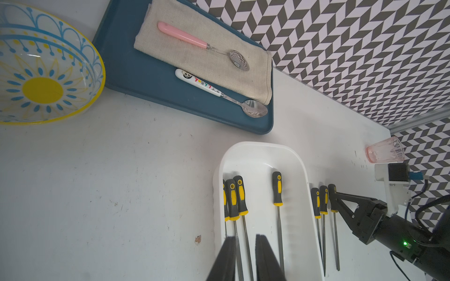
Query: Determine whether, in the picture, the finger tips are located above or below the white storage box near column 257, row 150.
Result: Below.
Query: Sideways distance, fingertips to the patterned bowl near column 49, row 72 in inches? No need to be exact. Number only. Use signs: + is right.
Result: -10
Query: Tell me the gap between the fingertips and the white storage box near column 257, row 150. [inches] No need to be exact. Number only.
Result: 8
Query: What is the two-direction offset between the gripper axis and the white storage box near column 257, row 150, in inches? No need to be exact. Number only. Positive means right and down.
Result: [2, 2]
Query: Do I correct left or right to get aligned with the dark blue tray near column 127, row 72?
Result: left
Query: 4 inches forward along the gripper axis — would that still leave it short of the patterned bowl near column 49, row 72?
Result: Yes.
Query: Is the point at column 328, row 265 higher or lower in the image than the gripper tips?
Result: Lower.
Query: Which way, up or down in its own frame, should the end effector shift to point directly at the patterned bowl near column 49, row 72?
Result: up
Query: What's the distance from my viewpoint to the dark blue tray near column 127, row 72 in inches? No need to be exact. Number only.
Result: 10
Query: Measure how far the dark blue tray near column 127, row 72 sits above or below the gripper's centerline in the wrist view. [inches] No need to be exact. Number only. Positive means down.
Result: -3
